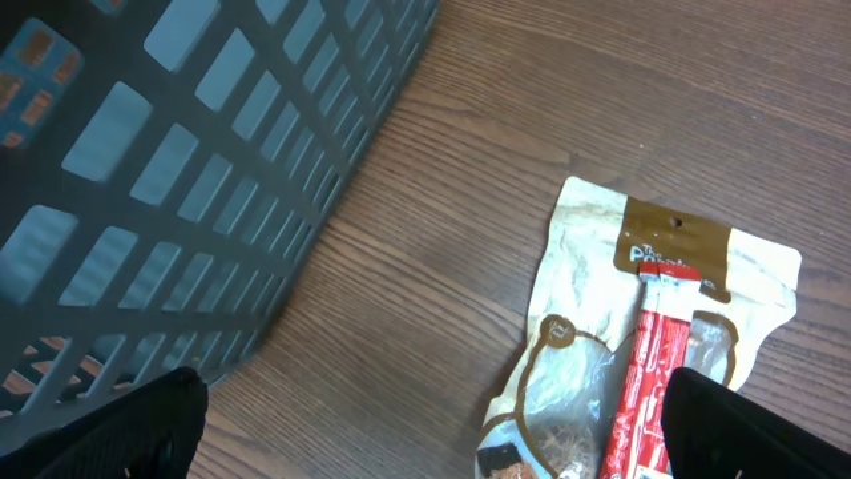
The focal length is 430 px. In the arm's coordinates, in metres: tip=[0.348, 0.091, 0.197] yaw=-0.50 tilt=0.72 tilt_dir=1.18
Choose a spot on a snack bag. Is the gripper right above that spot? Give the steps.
Snack bag: at (616, 232)
Spot straight below the gripper: (453, 367)
Gap right in the picture: about 0.111 m
Gap up in the picture: about 0.089 m
Picture right, in the arm's axes = (cos(yaw), sin(yaw)) = (cos(-0.50), sin(-0.50)) = (0.878, -0.479)
Picture up, in the arm's axes = (-sin(yaw), cos(yaw)) = (0.479, 0.878)
Move = gap right * picture right + gap up * picture up = 0.111 * (0.878, -0.479) + 0.089 * (0.479, 0.878) = (0.140, 0.025) m
New position = tip + move = (0.348, 0.091) + (0.140, 0.025) = (0.488, 0.116) m
Length of the move = sqrt(0.140^2 + 0.025^2) = 0.142 m
Lined up (within 0.02 m)? 0.142 >= 0.02, so no
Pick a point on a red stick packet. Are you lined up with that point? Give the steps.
Red stick packet: at (636, 454)
Spot straight below the gripper: (453, 367)
Gap right in the picture: about 0.100 m
Gap up in the picture: about -0.043 m
Picture right, in the arm's axes = (cos(yaw), sin(yaw)) = (cos(-0.50), sin(-0.50)) = (0.878, -0.479)
Picture up, in the arm's axes = (-sin(yaw), cos(yaw)) = (0.479, 0.878)
Move = gap right * picture right + gap up * picture up = 0.100 * (0.878, -0.479) + (-0.043) * (0.479, 0.878) = (0.067, -0.086) m
New position = tip + move = (0.348, 0.091) + (0.067, -0.086) = (0.415, 0.005) m
Length of the move = sqrt(0.067^2 + (-0.086)^2) = 0.109 m
Lined up (within 0.02 m)? 0.109 >= 0.02, so no
